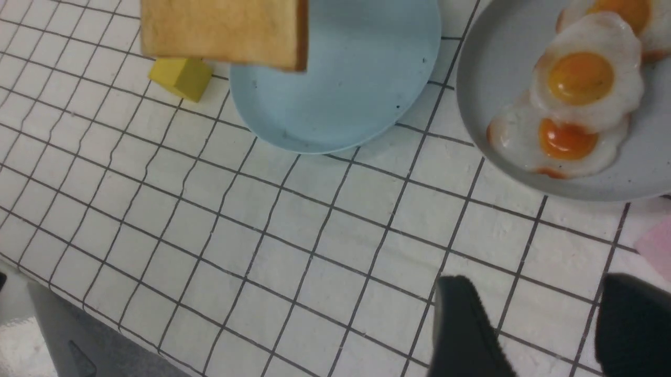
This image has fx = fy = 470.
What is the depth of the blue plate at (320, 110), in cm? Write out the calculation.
True size ~ 17.8 cm
Edges: (230, 76), (429, 76)
Size in pixels = 429 - 230 = 199 px
Distance = focal length * true size / size in pixels = 470 * 17.8 / 199 = 42.0 cm
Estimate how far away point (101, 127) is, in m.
0.49
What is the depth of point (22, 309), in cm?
45.5
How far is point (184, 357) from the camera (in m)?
0.39
